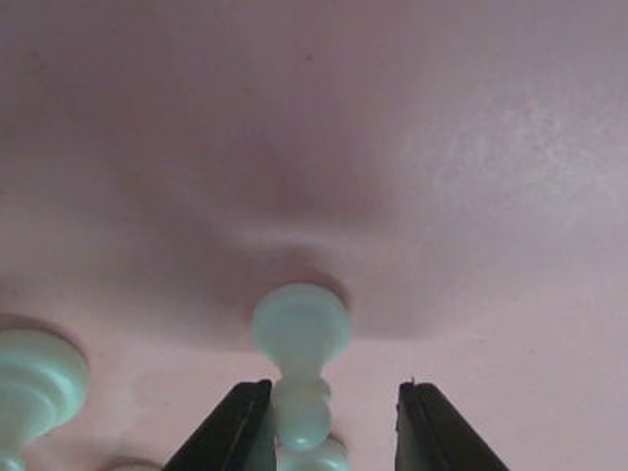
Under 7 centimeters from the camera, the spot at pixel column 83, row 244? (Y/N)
N

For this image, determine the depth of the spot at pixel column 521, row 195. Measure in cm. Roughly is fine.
9 centimeters

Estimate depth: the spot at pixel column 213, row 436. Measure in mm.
76 millimeters

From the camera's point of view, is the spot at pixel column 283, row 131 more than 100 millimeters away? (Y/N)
N

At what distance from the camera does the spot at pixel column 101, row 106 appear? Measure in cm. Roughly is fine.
8 centimeters

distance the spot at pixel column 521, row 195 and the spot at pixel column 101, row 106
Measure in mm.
60 millimeters

